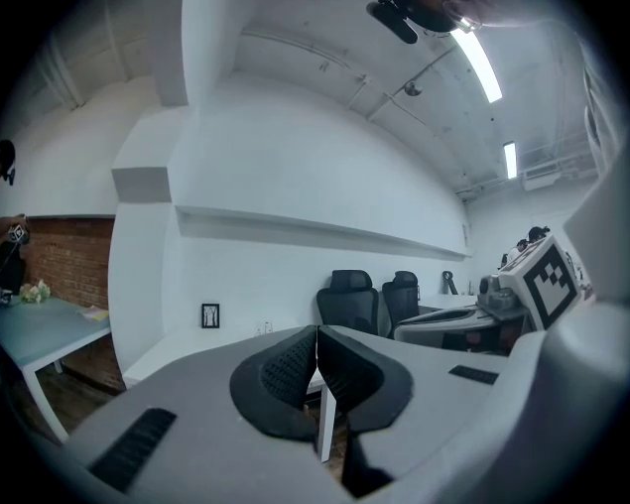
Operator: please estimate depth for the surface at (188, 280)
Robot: about 0.763 m
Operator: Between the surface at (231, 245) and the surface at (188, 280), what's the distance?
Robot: about 0.359 m
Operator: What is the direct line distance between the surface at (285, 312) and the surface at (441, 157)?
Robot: about 3.379 m
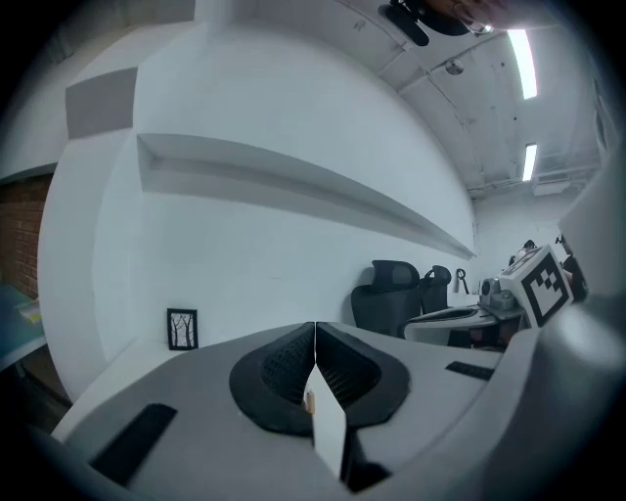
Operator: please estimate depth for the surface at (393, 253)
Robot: about 0.942 m
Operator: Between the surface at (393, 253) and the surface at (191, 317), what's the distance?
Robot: about 1.136 m
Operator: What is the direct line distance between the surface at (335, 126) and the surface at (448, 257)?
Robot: about 2.122 m
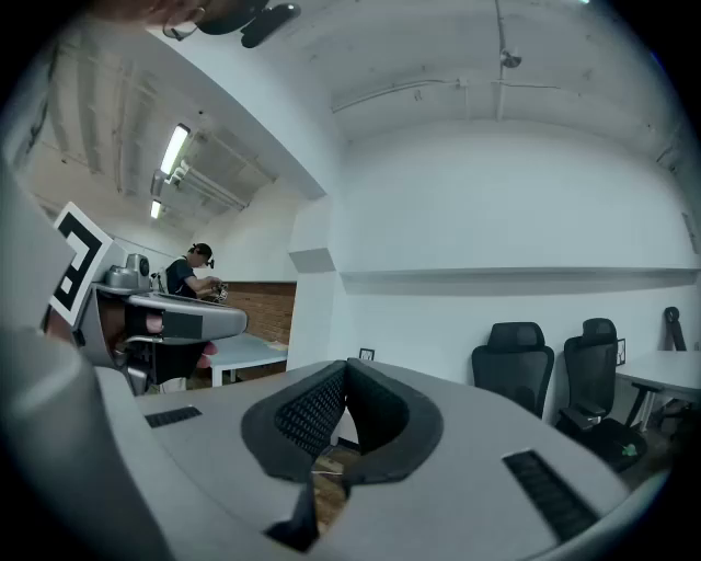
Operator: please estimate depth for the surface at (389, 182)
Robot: about 1.284 m
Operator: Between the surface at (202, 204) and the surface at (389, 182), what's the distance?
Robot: about 3.990 m
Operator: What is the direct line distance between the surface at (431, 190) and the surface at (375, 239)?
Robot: about 0.581 m
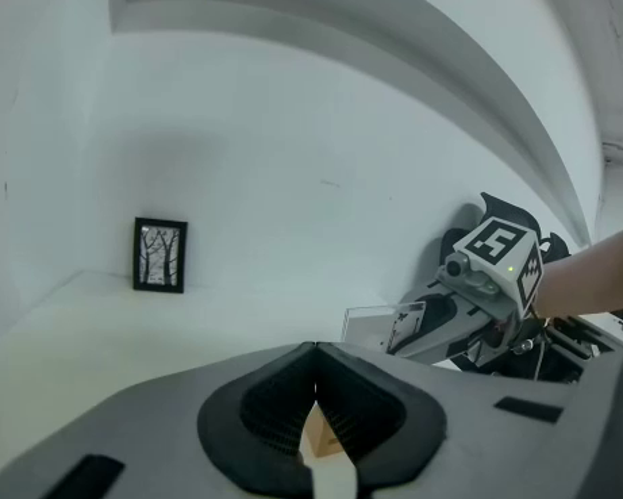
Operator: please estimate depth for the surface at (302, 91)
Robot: about 0.367 m
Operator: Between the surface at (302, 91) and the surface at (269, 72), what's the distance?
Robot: about 0.080 m
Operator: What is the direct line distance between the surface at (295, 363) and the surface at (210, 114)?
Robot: about 0.450 m
